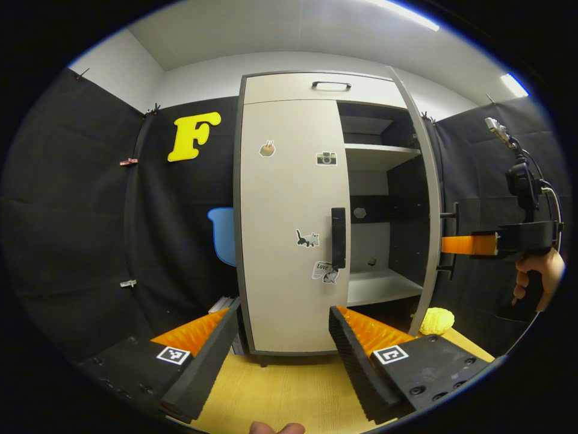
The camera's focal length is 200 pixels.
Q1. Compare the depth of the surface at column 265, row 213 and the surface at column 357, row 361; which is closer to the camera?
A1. surface at column 357, row 361

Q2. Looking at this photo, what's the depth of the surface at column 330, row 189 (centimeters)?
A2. 44.0

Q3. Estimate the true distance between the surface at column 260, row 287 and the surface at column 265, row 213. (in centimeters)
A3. 20.8

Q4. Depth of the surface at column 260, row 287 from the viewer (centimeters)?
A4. 45.2

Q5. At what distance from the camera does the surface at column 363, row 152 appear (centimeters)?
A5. 50.4

